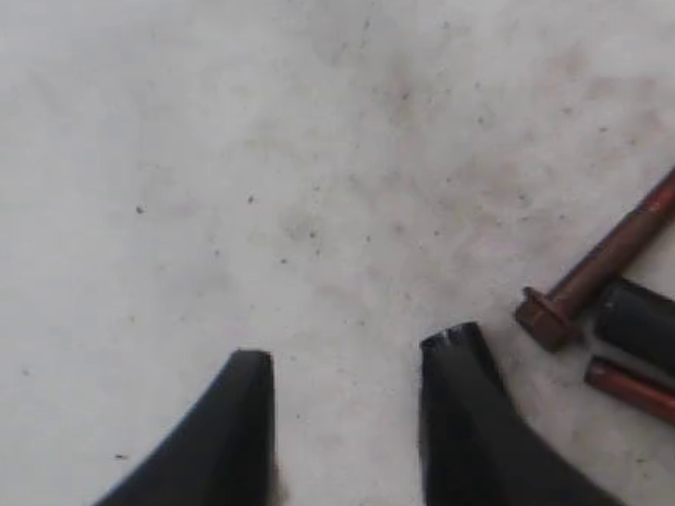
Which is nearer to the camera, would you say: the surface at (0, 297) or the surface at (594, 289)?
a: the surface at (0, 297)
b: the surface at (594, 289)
b
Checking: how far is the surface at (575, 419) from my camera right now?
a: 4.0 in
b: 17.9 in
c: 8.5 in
c
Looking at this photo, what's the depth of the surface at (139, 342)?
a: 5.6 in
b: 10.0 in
b
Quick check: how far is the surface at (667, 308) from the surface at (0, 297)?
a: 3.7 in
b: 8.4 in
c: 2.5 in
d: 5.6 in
b
